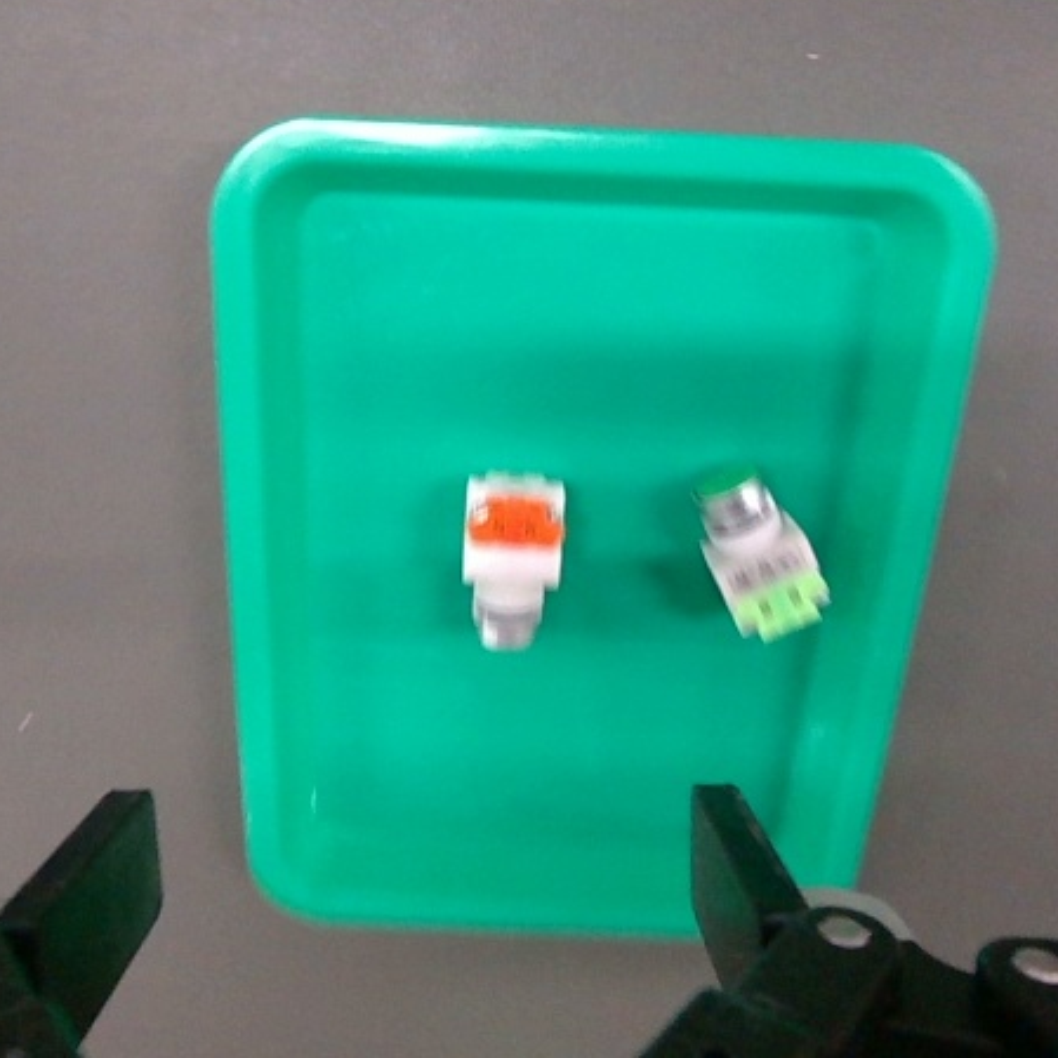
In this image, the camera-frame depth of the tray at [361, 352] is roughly 34 cm.
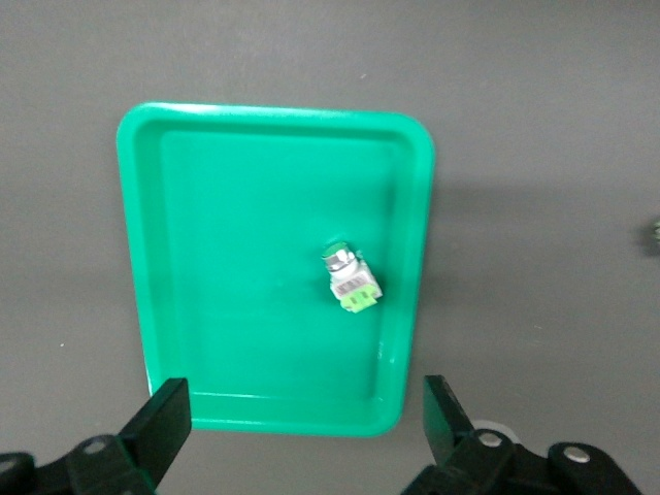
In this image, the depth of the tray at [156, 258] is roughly 37 cm.
